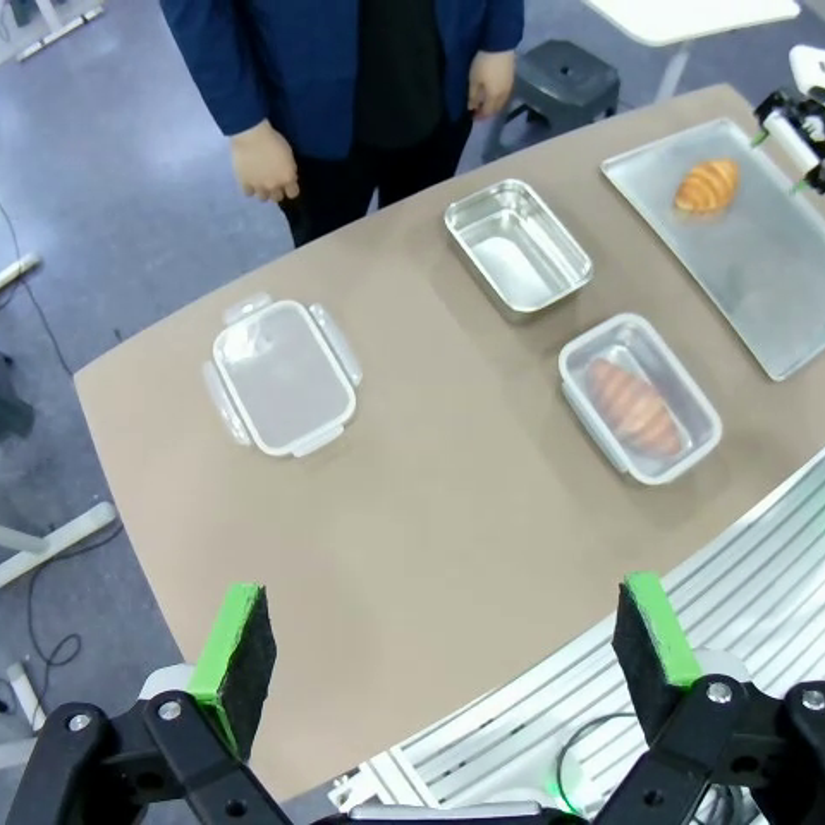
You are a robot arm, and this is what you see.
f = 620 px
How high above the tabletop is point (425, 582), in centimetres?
about 0.0 centimeters
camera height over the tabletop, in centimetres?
about 68.7 centimeters
